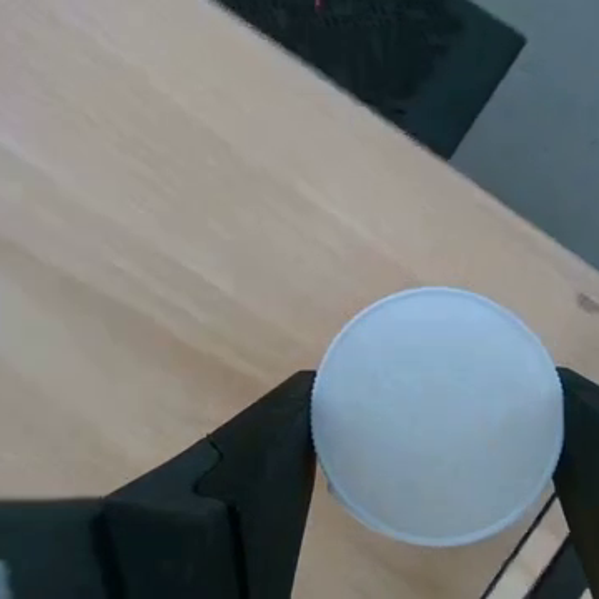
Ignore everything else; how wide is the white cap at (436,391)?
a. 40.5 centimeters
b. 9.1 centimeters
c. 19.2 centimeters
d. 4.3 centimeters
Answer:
d
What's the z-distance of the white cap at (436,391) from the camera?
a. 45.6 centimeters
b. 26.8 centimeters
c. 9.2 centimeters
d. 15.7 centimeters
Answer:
c
